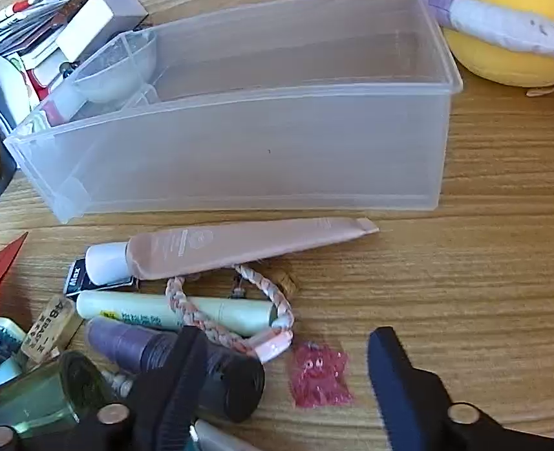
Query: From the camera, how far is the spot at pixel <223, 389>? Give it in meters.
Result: The spot at pixel <223, 389> sits about 0.125 meters away.
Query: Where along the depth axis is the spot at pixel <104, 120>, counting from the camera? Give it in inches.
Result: 7.3 inches or so.
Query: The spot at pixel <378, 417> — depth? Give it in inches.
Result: Roughly 5.2 inches.
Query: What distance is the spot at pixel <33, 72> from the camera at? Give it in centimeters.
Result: I'd say 32.7 centimeters.
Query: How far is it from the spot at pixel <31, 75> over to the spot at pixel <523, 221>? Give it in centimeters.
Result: Best guess: 42.9 centimeters.
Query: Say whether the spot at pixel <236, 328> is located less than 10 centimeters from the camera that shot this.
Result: nope
